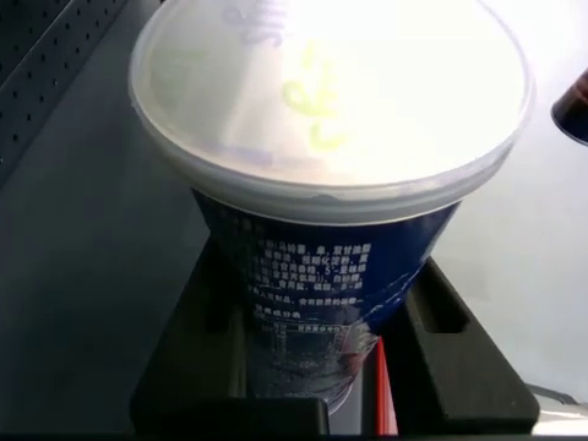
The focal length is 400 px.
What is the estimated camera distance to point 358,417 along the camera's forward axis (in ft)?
0.710

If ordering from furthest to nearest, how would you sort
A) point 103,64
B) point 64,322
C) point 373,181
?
point 103,64 > point 64,322 > point 373,181

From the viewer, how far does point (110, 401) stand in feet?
0.725

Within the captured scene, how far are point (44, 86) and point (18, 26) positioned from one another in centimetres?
5.0

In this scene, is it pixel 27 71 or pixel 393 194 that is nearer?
pixel 393 194

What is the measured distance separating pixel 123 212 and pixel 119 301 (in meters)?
0.074

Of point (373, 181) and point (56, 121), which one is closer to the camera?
point (373, 181)

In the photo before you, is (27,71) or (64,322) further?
(27,71)

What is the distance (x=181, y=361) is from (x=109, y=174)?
0.946ft

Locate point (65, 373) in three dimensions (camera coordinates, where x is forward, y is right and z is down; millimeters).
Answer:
(230, -135, 90)

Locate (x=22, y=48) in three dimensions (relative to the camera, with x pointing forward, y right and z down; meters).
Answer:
(0.323, -0.223, -0.142)

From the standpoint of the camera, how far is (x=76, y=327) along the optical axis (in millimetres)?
245

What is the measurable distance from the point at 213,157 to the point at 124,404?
0.218 m

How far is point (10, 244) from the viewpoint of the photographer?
0.920ft

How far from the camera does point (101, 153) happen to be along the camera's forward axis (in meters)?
0.333

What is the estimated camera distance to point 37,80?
1.124 feet

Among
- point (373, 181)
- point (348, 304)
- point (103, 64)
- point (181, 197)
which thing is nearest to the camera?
point (373, 181)

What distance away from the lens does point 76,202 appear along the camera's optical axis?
30.3cm

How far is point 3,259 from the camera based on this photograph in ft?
0.895

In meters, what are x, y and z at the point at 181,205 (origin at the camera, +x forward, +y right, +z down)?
(0.301, -0.085, -0.011)

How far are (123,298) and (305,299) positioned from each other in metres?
0.222

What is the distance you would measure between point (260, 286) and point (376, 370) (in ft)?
0.609

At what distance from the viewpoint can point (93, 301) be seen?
255 mm
